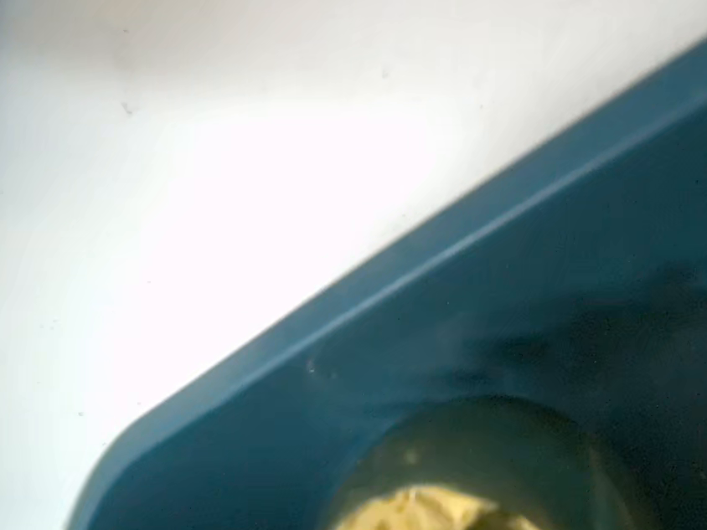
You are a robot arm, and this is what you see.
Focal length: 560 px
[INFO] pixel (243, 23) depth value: 21.0 centimetres
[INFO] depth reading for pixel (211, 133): 21.7 centimetres
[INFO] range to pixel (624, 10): 11.6 centimetres
